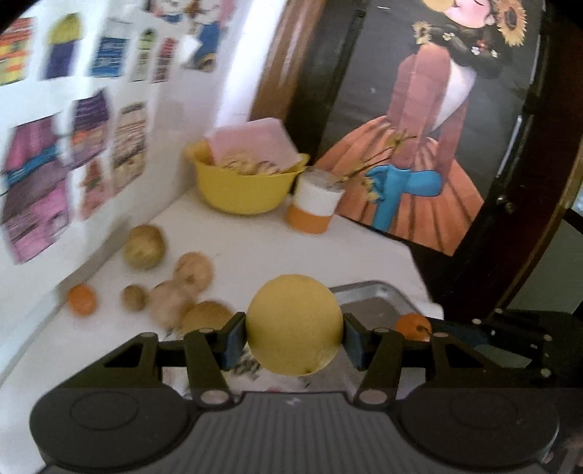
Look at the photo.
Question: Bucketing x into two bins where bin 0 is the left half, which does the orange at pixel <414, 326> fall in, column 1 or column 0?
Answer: Column 1.

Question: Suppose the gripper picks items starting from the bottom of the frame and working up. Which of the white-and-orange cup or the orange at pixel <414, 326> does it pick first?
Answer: The orange.

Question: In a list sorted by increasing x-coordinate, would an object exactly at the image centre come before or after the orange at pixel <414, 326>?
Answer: Before.

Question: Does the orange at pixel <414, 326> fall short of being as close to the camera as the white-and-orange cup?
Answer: No.

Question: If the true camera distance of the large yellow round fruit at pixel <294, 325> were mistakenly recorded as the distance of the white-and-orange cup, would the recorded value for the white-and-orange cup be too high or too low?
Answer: Too low.

